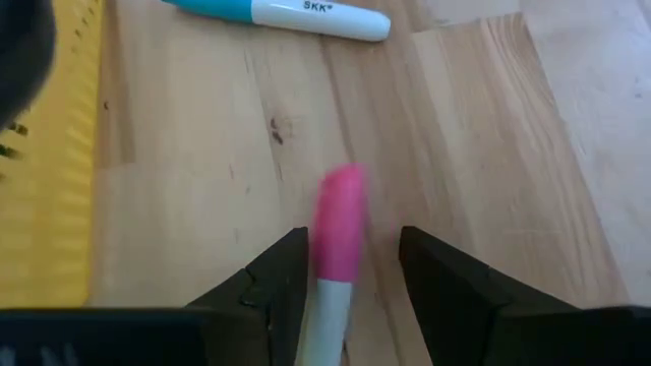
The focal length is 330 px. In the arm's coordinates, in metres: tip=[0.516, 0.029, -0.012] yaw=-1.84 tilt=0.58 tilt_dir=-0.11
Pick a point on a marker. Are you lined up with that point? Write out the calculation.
Marker: at (336, 244)
Spot straight below the gripper: (358, 243)
Gap right in the image ≈ -0.007 m
Gap up in the image ≈ 0.000 m
Image right, in the arm's axes = (cos(yaw), sin(yaw)) = (cos(-1.84), sin(-1.84)) = (-0.266, -0.964)
Image up, in the arm's axes = (-sin(yaw), cos(yaw)) = (0.964, -0.266)
Move = gap right × image right + gap up × image up = -0.007 × (-0.266, -0.964) + 0.000 × (0.964, -0.266) = (0.002, 0.007) m
Target = tip + move = (0.516, 0.029) + (0.002, 0.007) = (0.518, 0.036) m
Length of the move = √(0.002² + 0.007²) = 0.007 m
Lined up (within 0.02 m)? 0.007 < 0.02, so yes
